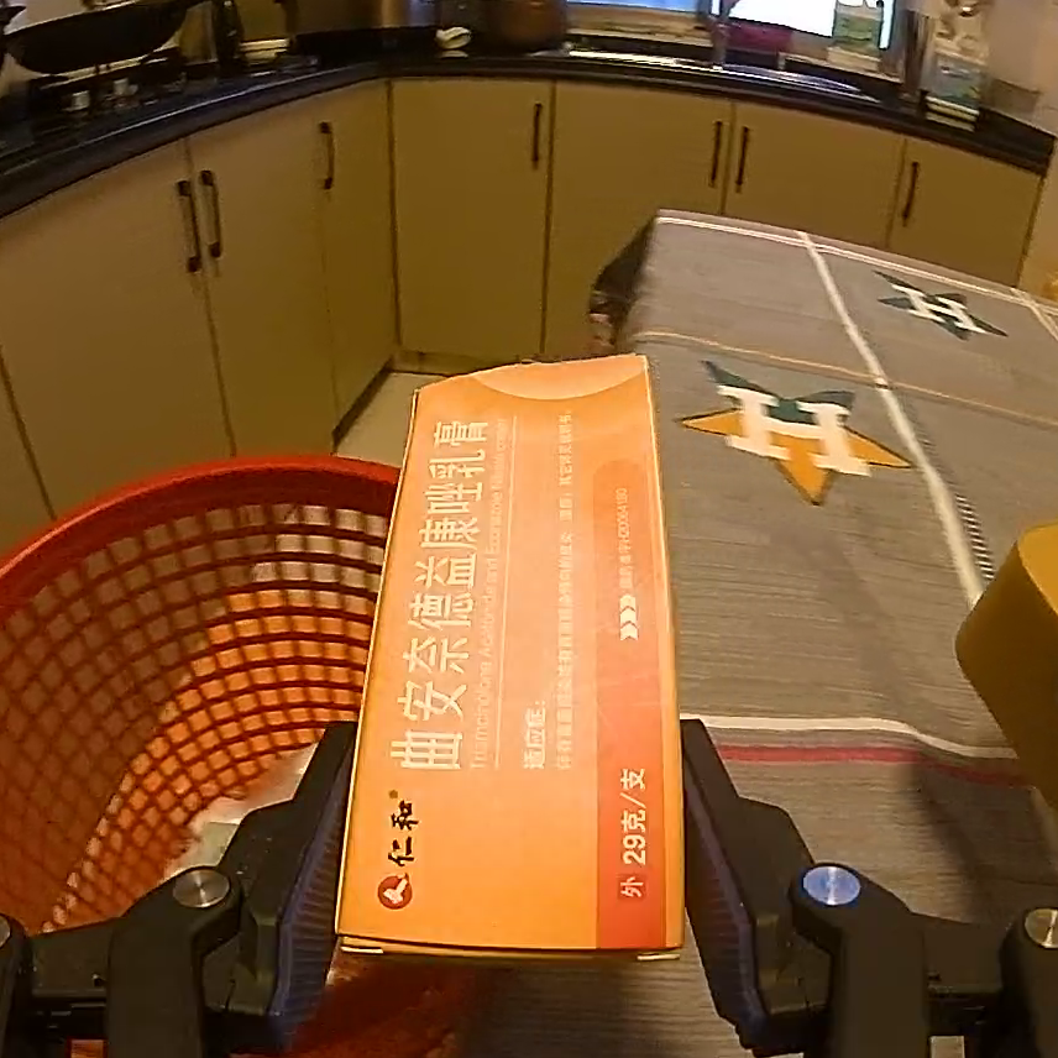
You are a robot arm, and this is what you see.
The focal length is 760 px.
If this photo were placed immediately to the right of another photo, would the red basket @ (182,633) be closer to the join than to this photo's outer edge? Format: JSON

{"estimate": "yes"}

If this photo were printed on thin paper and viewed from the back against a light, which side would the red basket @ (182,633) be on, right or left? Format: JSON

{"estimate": "right"}

